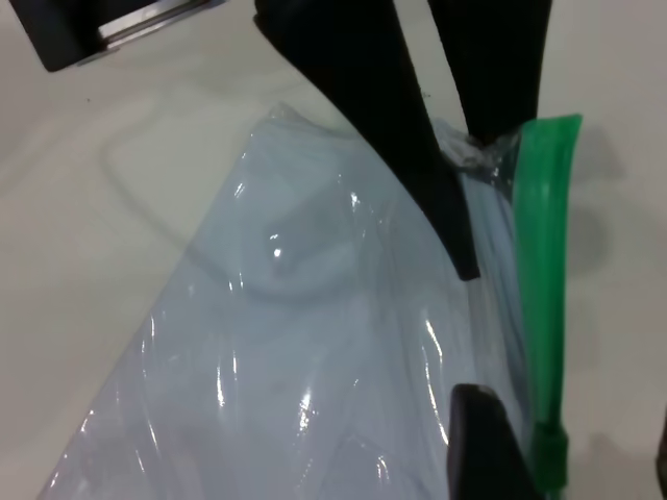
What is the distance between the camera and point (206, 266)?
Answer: 295 millimetres
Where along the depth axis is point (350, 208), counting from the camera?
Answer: 288 millimetres
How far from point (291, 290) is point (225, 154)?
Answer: 80 millimetres
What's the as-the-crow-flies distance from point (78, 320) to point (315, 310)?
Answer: 114 millimetres
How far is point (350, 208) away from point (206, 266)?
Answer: 72 millimetres
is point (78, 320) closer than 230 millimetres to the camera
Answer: no
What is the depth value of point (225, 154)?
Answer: 312 millimetres
